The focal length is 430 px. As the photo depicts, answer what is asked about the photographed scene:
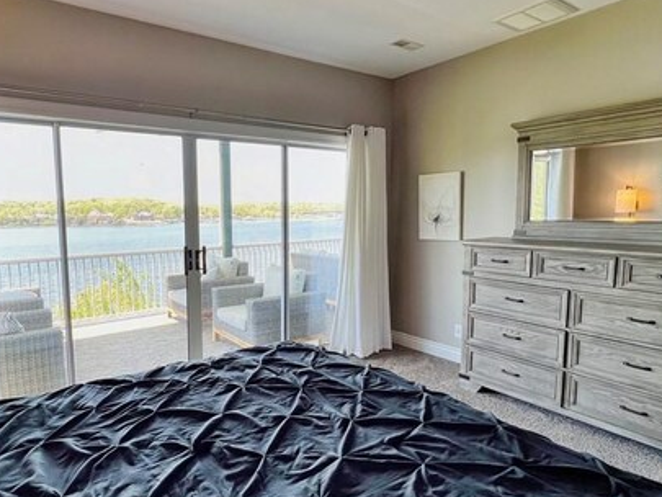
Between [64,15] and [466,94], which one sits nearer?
[64,15]

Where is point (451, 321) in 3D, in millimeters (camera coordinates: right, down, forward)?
(1081, 685, 4230)

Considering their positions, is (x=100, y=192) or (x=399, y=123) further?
(x=399, y=123)

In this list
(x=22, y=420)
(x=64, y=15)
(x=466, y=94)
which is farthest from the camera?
(x=466, y=94)

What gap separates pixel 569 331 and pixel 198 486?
2.63 metres

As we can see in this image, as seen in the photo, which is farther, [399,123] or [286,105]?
[399,123]

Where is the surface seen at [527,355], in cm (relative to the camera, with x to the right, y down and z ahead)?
(130, 74, 318)

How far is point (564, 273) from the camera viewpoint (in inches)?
118

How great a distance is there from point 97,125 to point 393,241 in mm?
3049

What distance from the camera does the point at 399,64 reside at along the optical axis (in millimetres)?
4188

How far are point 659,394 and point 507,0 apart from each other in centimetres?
251

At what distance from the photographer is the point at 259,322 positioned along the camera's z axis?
3.80 m

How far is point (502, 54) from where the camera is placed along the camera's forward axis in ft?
12.4

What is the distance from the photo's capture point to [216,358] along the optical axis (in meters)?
1.99

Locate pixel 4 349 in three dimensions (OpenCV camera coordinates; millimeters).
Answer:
(-2123, 652, 2464)

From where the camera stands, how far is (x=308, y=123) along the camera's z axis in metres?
3.89

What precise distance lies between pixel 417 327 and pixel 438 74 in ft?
8.05

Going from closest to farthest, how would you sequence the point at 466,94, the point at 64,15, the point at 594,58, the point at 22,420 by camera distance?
the point at 22,420 → the point at 64,15 → the point at 594,58 → the point at 466,94

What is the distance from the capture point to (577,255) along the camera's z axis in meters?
2.94

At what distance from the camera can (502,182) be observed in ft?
12.6

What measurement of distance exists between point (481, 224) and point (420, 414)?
274 cm

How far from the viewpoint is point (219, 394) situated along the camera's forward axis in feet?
5.41

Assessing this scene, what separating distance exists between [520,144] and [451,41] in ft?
3.30
